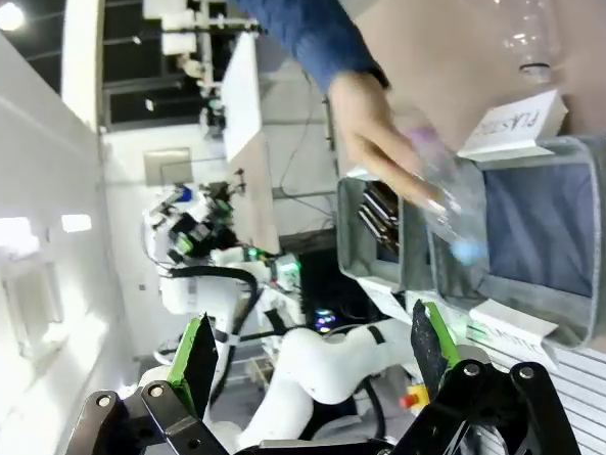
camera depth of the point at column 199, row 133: 5.7 meters
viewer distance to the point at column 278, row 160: 2.1 meters
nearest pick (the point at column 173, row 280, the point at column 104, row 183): The point at column 173, row 280
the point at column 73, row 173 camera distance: 3.9 meters
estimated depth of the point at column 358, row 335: 0.8 meters
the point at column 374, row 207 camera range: 0.8 meters
